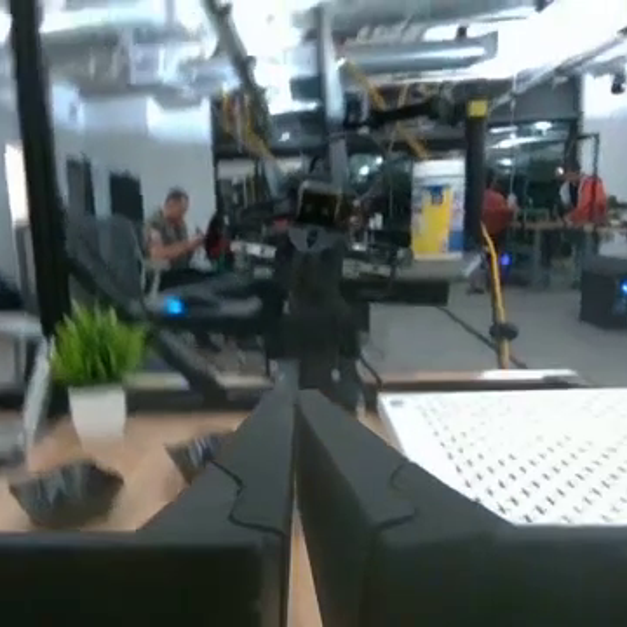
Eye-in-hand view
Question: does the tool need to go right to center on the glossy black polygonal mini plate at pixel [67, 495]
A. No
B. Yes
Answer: A. No

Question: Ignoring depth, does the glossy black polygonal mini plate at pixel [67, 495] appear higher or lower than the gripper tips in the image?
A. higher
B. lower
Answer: B. lower

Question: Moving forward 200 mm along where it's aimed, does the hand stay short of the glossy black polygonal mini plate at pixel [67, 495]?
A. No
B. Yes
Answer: B. Yes

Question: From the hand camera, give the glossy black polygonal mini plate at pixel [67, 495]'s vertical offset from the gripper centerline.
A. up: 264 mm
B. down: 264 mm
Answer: B. down: 264 mm

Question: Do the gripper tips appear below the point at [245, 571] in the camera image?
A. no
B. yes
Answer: A. no

